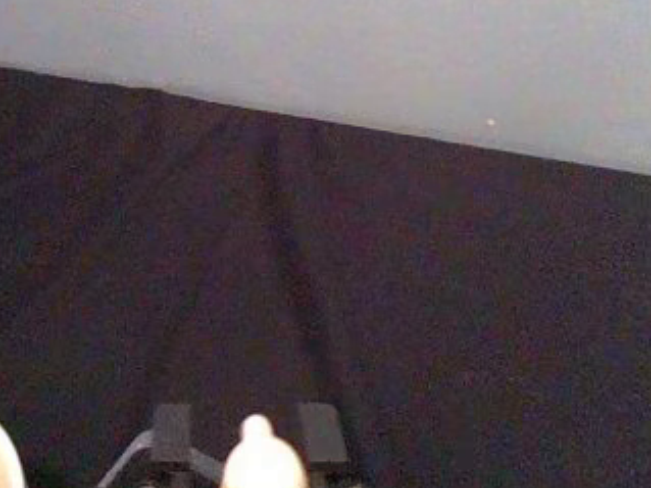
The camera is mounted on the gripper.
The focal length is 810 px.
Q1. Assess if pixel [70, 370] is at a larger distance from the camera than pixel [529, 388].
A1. Yes.

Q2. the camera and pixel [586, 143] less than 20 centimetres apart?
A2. No.

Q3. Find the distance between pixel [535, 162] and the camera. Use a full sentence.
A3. From the viewpoint of this photo, pixel [535, 162] is 43.1 centimetres away.

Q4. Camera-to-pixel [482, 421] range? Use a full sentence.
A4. Pixel [482, 421] appears at a camera distance of 33.0 centimetres.

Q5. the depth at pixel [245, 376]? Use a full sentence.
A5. Pixel [245, 376] lies at roughly 36.7 centimetres from the camera.

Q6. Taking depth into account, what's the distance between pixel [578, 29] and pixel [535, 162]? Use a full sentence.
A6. The distance of pixel [578, 29] from pixel [535, 162] is about 7.5 centimetres.

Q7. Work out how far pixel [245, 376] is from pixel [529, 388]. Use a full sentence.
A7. The distance from pixel [245, 376] to pixel [529, 388] is 11.9 centimetres.

